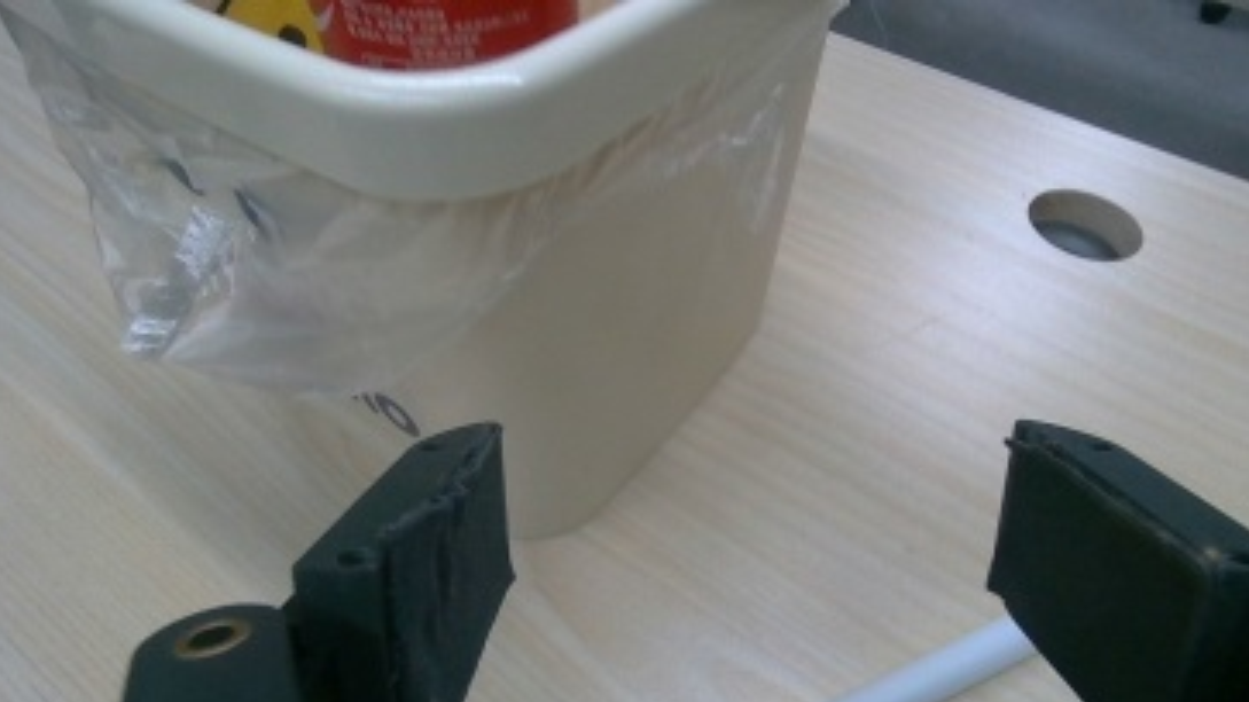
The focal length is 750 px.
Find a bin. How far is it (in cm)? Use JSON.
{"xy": [455, 249], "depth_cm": 12.4}
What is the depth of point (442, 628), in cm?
7.6
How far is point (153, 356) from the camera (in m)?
0.161
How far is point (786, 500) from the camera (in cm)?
23.8
